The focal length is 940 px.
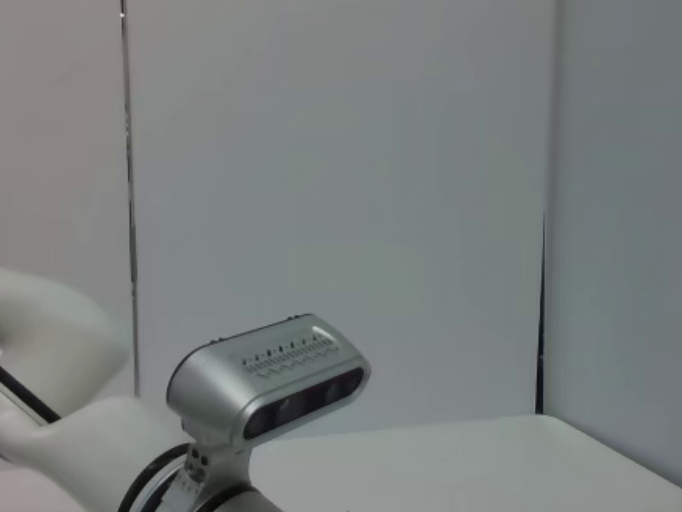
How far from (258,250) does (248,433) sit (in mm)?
464

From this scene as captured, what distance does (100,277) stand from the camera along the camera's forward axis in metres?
0.811

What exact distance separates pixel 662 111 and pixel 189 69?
0.394m

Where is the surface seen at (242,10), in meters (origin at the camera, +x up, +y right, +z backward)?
(0.208, -0.083, -0.813)

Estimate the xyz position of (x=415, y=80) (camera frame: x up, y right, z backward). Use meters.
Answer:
(0.162, 0.069, -0.873)

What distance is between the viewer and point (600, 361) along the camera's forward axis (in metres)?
0.875

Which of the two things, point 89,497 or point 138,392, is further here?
point 138,392

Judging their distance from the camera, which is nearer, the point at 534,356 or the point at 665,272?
the point at 665,272

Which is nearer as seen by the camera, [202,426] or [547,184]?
[202,426]

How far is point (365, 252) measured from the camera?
2.901 feet

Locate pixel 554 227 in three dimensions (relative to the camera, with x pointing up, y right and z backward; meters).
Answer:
(0.029, 0.214, -0.937)

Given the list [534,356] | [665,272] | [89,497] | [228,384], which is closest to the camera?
[228,384]

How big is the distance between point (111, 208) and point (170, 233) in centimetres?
5.3

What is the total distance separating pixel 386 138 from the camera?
0.872 m

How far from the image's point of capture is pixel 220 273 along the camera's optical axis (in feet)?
2.766

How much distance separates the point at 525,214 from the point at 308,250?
0.744ft

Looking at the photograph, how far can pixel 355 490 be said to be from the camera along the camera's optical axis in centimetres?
76.2

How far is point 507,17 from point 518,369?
34.9cm

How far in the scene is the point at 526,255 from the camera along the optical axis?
3.083 ft

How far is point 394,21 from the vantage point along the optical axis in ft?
2.814

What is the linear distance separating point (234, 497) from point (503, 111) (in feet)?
1.897

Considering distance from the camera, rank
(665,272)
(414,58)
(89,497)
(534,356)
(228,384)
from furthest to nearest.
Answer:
(534,356)
(414,58)
(665,272)
(89,497)
(228,384)

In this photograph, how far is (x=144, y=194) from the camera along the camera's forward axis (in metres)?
0.811
